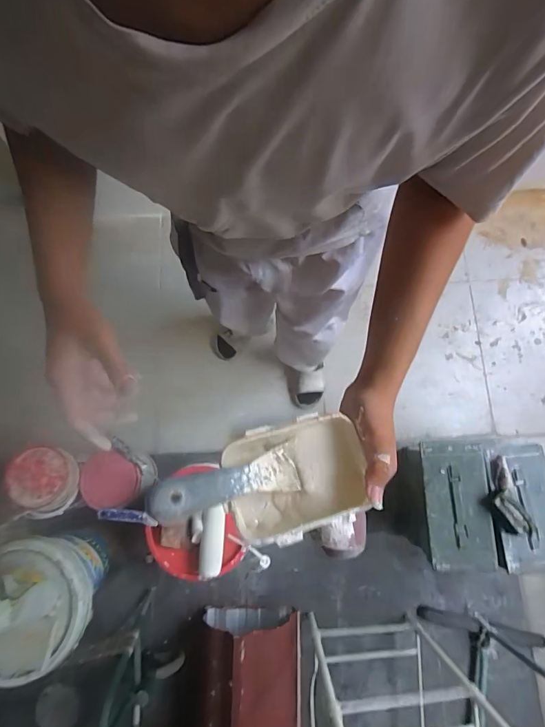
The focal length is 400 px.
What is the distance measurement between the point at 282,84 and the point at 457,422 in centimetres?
138.7

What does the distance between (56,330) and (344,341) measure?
1.15 meters

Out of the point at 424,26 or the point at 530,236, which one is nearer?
the point at 424,26

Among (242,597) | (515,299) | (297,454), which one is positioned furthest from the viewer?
(515,299)

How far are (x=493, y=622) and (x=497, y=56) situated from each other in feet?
5.07

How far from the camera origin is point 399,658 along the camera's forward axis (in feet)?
4.05

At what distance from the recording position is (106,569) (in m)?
1.16

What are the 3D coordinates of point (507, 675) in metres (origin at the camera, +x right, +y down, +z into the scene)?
(0.704, 0.935, 1.210)

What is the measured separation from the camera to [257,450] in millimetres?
415

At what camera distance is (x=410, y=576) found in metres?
1.32

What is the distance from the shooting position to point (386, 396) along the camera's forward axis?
1.349 ft

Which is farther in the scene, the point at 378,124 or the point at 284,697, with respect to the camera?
the point at 284,697

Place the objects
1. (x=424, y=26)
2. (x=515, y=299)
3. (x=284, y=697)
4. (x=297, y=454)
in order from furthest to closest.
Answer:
(x=515, y=299) > (x=284, y=697) > (x=297, y=454) > (x=424, y=26)

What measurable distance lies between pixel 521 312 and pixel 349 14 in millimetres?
1589

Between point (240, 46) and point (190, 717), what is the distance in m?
1.53

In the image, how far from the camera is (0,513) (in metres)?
1.16

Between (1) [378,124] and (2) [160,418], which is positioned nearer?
(1) [378,124]

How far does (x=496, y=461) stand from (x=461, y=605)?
1.915 feet

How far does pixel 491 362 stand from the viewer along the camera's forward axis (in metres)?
1.47

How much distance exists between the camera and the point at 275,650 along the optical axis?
1.14m

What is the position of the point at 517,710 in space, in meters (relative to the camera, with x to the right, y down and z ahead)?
(0.742, 1.051, 1.221)

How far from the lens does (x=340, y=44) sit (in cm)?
20.1

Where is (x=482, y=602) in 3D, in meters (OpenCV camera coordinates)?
(0.667, 0.760, 1.282)
